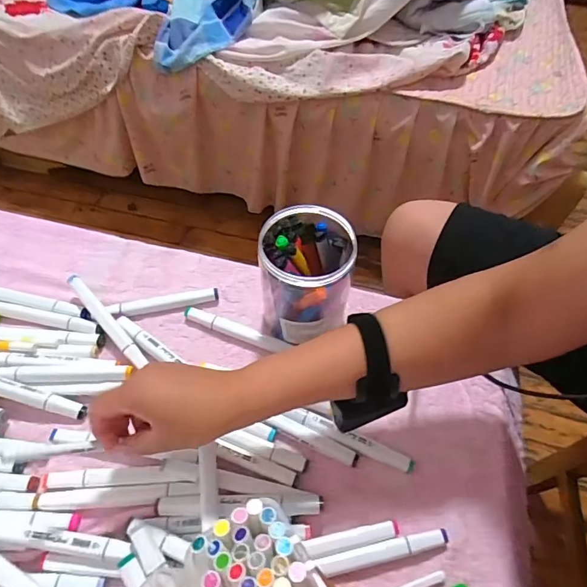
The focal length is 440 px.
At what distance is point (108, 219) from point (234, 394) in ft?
3.445

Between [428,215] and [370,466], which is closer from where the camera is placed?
[370,466]

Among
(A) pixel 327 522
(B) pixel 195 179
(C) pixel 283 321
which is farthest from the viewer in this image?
(B) pixel 195 179

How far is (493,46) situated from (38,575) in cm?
118.2

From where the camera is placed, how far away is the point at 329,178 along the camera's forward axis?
103.7 centimetres

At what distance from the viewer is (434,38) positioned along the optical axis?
0.931 metres

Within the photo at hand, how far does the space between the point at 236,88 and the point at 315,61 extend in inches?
6.87

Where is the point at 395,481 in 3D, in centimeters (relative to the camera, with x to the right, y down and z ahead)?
(10.2, 18.4, 43.9)

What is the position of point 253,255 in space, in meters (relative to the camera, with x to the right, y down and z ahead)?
(-0.109, -0.108, 1.224)

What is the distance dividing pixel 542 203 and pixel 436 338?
0.754 metres

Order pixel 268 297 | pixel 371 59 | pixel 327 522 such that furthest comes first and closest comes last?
pixel 371 59 → pixel 268 297 → pixel 327 522

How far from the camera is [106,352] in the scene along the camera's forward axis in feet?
1.687

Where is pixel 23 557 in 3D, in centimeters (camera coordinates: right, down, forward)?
(-23.4, 22.9, 40.1)

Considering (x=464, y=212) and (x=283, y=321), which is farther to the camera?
(x=464, y=212)

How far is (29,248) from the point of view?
593 millimetres

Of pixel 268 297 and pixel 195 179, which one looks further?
pixel 195 179

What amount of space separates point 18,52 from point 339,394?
1.133 m

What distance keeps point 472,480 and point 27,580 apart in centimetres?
40.3

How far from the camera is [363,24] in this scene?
35.13 inches

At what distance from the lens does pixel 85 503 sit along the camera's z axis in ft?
1.383

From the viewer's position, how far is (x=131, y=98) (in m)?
0.980

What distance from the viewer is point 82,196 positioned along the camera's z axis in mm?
1275

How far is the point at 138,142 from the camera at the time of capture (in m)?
1.061
